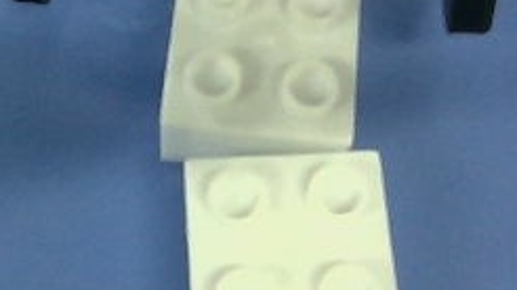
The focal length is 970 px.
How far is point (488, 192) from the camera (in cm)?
17.2
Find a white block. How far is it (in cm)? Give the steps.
Position in the image: (263, 43)
Edges: (169, 58), (356, 67)
Span in the image = √((356 - 169)² + (67 - 58)²) = 187 px
Real span ≈ 3.1 cm
Depth = focal length × real span / span in the image = 970 × 3.1 / 187 = 16.1 cm
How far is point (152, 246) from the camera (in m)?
0.170
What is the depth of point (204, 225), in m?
0.149
